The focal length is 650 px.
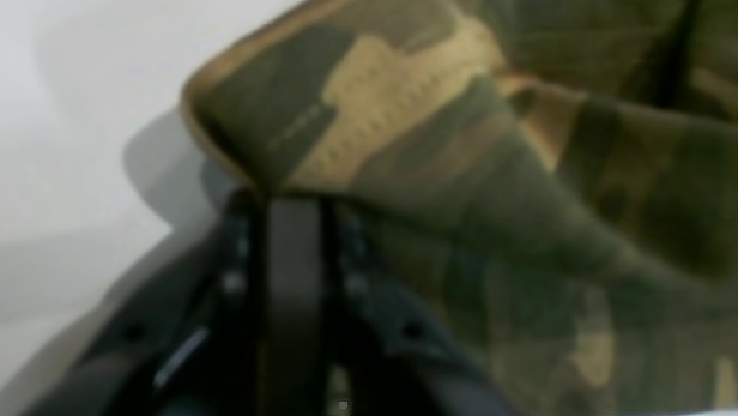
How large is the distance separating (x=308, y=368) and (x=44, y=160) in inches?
2.36

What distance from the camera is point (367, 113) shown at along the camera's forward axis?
11.7 cm

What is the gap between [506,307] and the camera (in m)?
0.127

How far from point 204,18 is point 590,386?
10.2cm

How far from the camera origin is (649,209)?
13.7cm

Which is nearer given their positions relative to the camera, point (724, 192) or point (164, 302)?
point (164, 302)

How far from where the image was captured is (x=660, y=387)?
13.8 centimetres

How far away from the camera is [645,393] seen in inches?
5.36

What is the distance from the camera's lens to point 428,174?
4.65 inches

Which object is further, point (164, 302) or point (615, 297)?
point (615, 297)

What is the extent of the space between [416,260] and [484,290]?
0.048 feet

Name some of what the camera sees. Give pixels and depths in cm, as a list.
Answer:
- t-shirt [580, 146]: 13.8 cm

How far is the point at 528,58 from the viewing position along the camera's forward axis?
0.140 m

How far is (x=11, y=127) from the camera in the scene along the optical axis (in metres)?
0.108

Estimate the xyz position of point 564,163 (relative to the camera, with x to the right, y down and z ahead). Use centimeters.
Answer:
(3.8, -0.8, 13.7)

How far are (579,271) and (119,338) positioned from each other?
87mm

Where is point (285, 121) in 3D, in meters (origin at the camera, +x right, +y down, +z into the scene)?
(-0.015, -0.015, 0.113)
